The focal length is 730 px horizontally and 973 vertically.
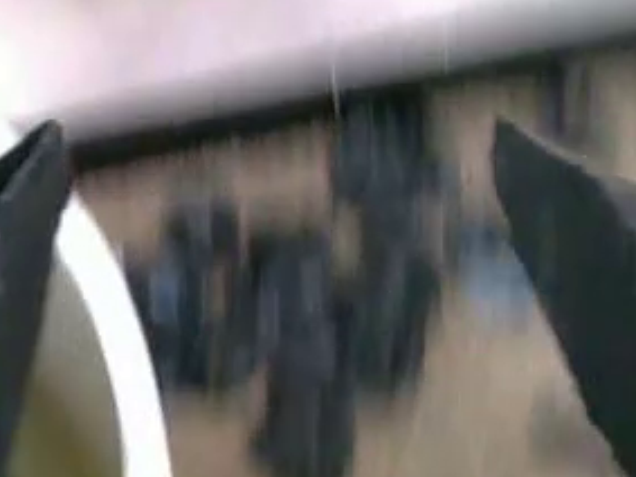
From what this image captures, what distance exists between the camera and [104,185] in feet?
1.852

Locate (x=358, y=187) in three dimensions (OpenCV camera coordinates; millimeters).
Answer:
(28, -29, 558)

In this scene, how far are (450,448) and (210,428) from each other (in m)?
0.149

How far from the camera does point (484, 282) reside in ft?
1.696

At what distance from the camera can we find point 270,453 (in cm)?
46.9

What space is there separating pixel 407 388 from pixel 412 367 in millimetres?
11

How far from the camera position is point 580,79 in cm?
56.9

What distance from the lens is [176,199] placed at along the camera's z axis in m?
0.569

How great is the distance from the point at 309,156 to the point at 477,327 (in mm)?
155

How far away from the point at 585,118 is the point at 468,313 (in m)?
0.169

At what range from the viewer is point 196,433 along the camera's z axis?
476mm

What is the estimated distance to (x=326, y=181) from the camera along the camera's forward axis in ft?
1.859

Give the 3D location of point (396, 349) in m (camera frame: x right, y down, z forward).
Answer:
(0.048, 0.053, 0.495)

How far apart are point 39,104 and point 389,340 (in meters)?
0.280

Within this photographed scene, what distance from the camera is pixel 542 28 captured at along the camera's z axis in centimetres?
53.4

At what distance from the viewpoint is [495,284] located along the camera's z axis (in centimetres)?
51.7

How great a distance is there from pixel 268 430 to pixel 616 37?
1.061 feet

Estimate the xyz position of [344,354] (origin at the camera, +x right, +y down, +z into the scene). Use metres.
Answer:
(0.015, 0.056, 0.496)
